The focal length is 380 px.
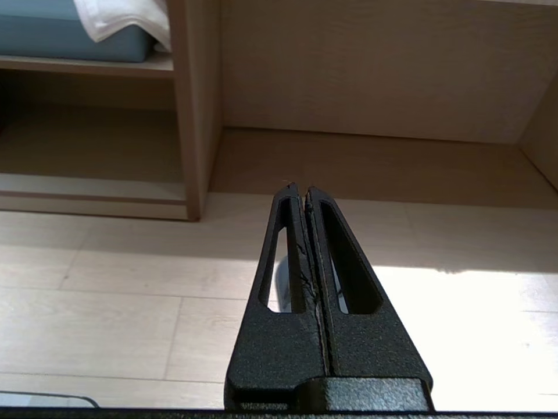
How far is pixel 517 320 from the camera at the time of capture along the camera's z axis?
0.882m

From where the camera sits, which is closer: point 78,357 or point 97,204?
point 78,357

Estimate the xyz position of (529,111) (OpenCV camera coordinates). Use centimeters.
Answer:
(93.0, -36.4, 139.1)

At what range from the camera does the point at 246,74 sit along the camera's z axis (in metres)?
1.306

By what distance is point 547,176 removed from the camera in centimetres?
131.9

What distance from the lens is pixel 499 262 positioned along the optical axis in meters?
1.013

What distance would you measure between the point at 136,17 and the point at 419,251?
2.888ft

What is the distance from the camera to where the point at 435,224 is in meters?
1.111

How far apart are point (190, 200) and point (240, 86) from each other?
0.542m

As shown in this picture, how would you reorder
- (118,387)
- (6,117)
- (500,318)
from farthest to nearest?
1. (6,117)
2. (500,318)
3. (118,387)

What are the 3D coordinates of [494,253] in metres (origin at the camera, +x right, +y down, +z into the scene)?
(0.594, 0.121, 1.038)

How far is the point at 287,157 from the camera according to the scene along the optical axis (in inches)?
51.75

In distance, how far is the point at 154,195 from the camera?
3.292 ft

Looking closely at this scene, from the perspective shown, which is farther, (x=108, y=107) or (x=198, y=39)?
(x=108, y=107)

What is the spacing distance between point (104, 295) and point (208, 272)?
24.2cm

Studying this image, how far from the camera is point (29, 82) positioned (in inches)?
50.88

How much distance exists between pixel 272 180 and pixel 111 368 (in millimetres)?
702

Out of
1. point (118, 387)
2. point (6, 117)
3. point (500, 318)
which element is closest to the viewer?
point (118, 387)

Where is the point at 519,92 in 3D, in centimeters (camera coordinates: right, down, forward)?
(86.3, -41.9, 134.5)

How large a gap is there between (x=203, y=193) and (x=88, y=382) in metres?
0.533

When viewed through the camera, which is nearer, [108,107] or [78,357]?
[78,357]

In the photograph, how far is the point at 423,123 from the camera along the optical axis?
1426mm

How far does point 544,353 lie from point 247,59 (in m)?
1.168
